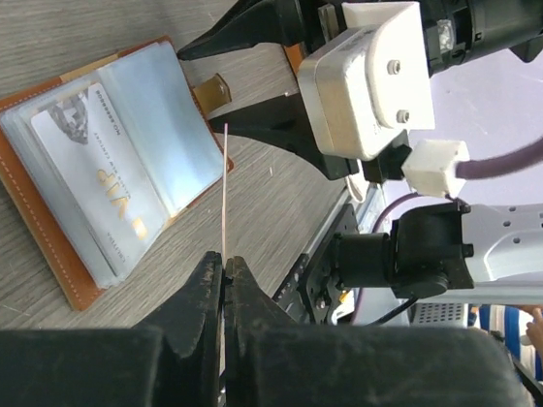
depth from camera for the spot at pixel <467, 352>
Answer:
3.4 cm
Determine the distance from the spot at pixel <20, 122> to the spot at pixel <540, 391>.
Answer:
165.3 cm
What depth would a depth sensor at the camera report for the spot at pixel <360, 23>?
Answer:
18.0 cm
Quick one: depth of the spot at pixel <178, 90>?
Answer:
26.5 cm
Between the spot at pixel <540, 391> and the spot at pixel <20, 122>, which is nearer the lens?
Answer:
the spot at pixel <20, 122>
Depth to the spot at pixel <380, 314>, please.
Answer:
64.5 cm
Work out how far the spot at pixel <172, 148> is from the camera's viewpoint.
Answer:
25.3 cm
